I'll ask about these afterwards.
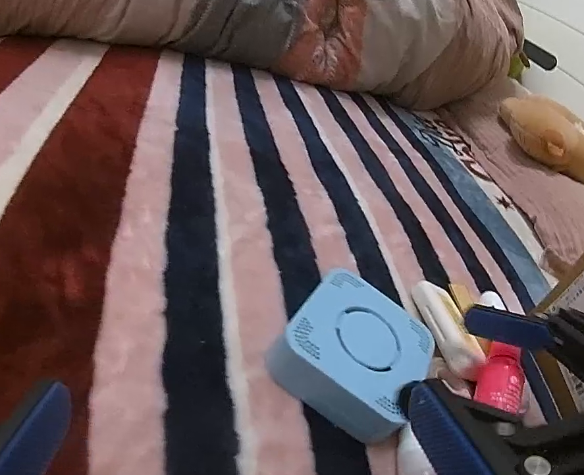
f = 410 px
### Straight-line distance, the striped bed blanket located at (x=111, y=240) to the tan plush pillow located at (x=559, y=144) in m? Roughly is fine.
About 0.64 m

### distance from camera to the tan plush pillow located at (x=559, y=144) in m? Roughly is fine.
About 0.53 m

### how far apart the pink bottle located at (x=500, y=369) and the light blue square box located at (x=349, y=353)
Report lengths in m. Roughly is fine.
About 0.11 m

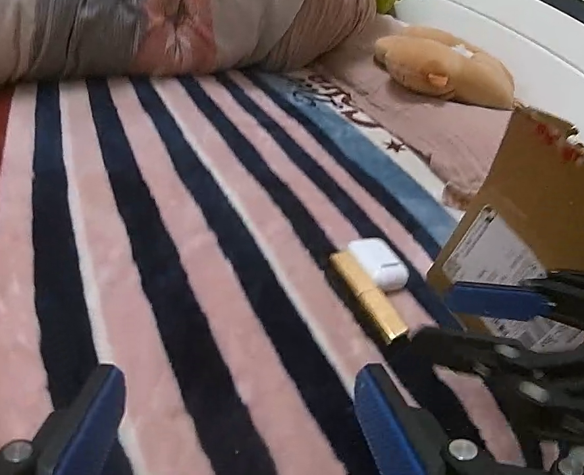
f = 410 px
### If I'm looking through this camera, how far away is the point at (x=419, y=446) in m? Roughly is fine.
About 0.08 m

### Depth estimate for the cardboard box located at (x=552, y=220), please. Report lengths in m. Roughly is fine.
About 0.24 m

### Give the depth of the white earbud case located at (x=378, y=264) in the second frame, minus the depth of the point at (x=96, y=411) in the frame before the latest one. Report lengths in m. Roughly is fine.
0.17 m

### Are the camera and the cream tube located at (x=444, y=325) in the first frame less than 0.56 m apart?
Yes

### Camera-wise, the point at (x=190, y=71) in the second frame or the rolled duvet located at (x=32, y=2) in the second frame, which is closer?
The rolled duvet located at (x=32, y=2) in the second frame

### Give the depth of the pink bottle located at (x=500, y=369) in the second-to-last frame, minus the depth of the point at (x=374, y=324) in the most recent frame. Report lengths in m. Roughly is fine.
-0.07 m

